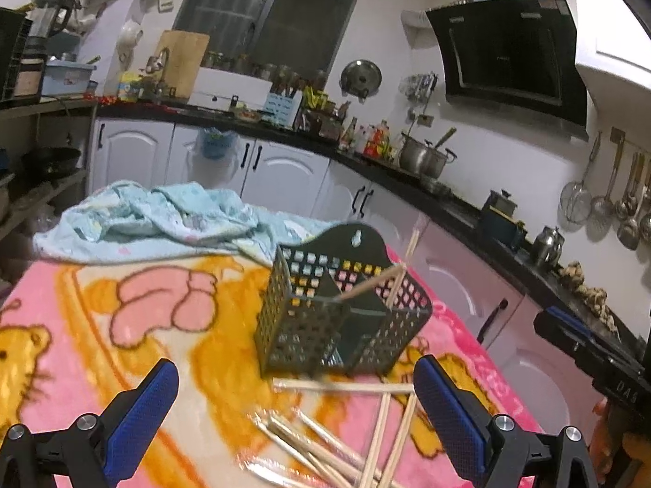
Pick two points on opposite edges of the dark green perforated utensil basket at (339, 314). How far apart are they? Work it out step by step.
Real size: about 17.7 cm
Edge pixels: (343, 222), (343, 375)
Size in pixels = 375 - 222 = 153 px
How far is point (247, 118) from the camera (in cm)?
150.7
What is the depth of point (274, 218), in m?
0.60
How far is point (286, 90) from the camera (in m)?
1.63
